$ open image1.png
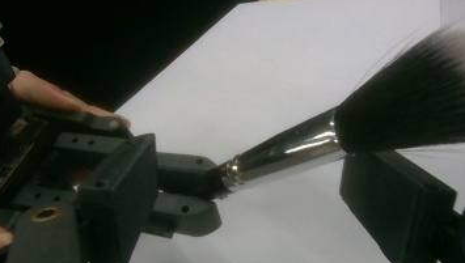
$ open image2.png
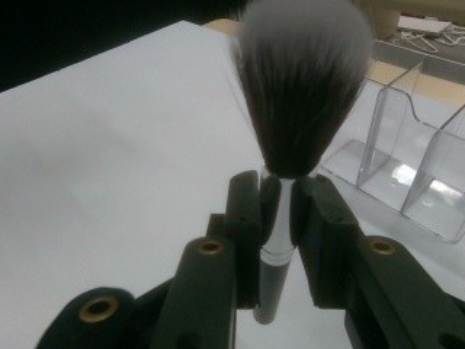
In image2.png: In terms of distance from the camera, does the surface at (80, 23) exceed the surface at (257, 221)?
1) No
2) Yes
2
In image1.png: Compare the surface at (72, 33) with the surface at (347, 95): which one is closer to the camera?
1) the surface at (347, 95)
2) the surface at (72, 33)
1
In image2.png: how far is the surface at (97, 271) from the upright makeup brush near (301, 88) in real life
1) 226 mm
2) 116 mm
1
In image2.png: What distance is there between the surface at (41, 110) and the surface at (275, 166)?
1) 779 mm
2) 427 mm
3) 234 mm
2
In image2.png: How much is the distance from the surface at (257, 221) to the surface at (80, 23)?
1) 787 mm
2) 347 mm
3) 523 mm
1
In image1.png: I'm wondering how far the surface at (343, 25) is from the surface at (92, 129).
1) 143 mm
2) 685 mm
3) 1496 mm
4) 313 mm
4
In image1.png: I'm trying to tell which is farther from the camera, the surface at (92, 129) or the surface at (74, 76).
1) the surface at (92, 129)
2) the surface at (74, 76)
2
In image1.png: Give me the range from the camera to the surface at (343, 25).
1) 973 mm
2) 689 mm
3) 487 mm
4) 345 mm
4
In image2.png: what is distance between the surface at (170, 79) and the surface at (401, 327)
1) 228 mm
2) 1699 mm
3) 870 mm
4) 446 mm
4
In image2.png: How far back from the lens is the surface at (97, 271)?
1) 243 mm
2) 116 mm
1
